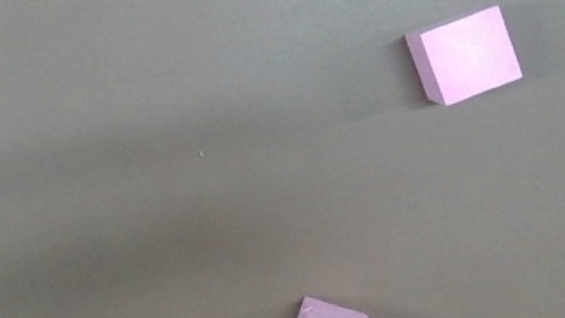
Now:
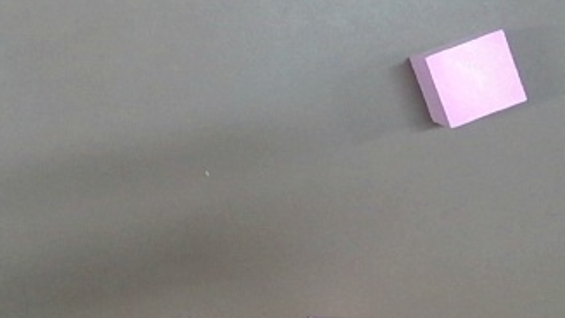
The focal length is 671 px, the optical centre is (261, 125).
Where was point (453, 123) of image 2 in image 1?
[448, 101]
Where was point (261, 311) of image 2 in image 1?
[257, 291]
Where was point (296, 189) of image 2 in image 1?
[291, 168]
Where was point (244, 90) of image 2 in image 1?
[238, 69]
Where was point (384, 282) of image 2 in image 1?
[379, 261]
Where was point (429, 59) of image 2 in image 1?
[424, 36]
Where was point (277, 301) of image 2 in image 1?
[272, 280]
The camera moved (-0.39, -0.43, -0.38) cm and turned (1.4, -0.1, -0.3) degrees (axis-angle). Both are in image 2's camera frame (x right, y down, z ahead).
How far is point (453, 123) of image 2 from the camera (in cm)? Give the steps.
Same point in image 1: (448, 101)
Lens distortion: small
Without the rotation = (448, 101) rotated by (-1.4, 0.1, 0.3) degrees = (449, 118)
Disparity in y = 118 - 123 = -5 px, too small to triangulate
Depth ≈ 51.5 cm
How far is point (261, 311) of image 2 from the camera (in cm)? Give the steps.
Same point in image 1: (257, 291)
Lens distortion: small
Without the rotation = (257, 291) rotated by (-1.4, 0.1, 0.3) degrees = (257, 308)
Disparity in x = 257 - 261 = -4 px, too small to triangulate
Depth ≈ 59.8 cm
